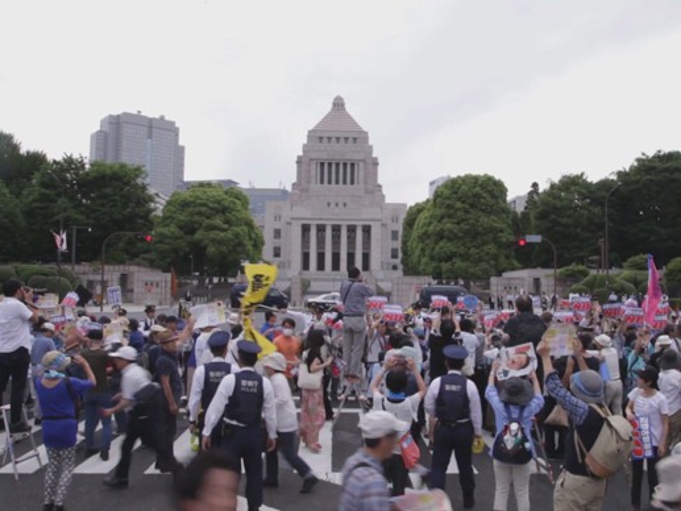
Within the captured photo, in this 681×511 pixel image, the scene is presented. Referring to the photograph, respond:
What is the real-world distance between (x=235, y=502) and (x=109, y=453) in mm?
6684

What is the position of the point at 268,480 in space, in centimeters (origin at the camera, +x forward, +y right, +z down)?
(734, -79, 247)

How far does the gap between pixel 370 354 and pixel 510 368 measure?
571 centimetres

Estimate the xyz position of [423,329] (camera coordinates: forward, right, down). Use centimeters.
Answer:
(1277, 162, 145)

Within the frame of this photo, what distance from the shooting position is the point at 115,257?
176 ft

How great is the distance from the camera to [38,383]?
6.39 metres

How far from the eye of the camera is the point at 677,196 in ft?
177

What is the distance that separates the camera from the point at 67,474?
20.7ft

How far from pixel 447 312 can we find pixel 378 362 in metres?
1.38

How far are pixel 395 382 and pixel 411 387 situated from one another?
1.31 metres

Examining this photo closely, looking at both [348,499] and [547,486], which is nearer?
[348,499]

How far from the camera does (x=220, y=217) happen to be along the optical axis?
60.6m

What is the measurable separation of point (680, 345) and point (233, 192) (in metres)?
58.9

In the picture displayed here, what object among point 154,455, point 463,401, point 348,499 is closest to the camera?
point 348,499

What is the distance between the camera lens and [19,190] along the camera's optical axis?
62807mm

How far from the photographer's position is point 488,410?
9759 mm

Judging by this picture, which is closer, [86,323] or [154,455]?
[154,455]

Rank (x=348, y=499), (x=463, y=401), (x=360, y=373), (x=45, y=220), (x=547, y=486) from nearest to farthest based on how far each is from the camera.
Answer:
(x=348, y=499), (x=463, y=401), (x=547, y=486), (x=360, y=373), (x=45, y=220)

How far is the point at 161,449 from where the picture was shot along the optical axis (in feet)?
24.4

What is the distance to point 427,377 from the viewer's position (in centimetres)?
1025

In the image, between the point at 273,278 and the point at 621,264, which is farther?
the point at 621,264

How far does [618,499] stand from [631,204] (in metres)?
53.7

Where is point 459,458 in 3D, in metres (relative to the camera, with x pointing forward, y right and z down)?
(6.20, 1.12, 1.93)
